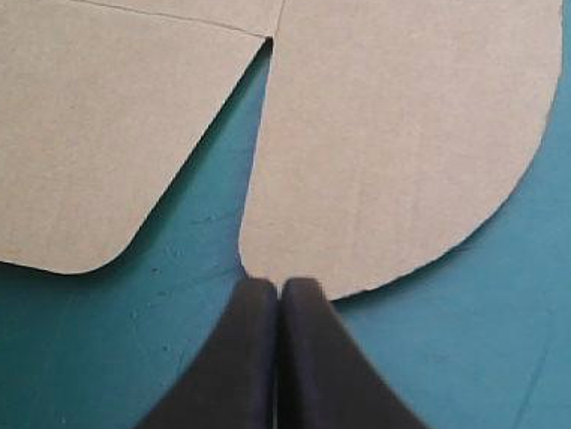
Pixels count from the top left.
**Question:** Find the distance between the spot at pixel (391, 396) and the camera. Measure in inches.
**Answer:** I'd estimate 3.4 in.

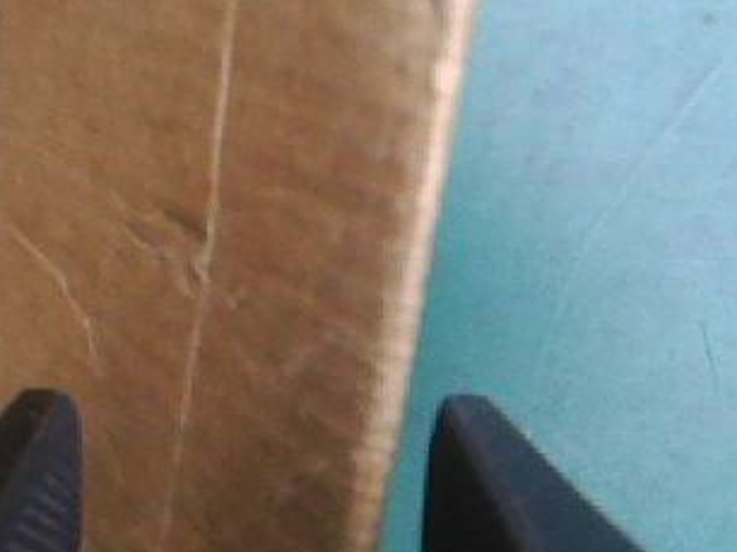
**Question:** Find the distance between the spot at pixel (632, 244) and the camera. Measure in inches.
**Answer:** I'd estimate 8.5 in.

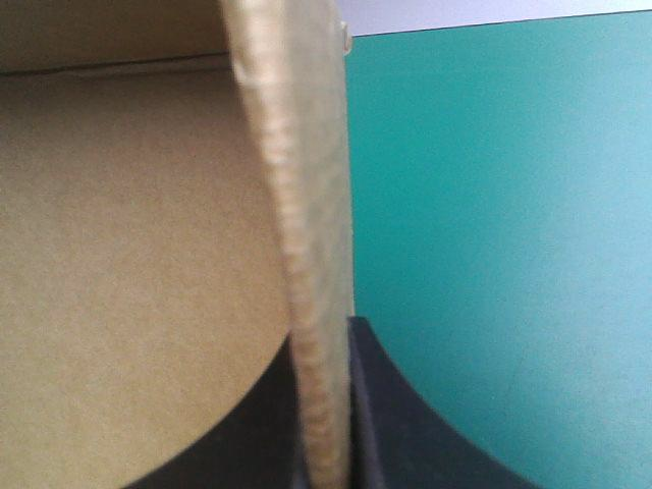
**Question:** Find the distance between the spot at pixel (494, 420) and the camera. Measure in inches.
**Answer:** I'd estimate 12.2 in.

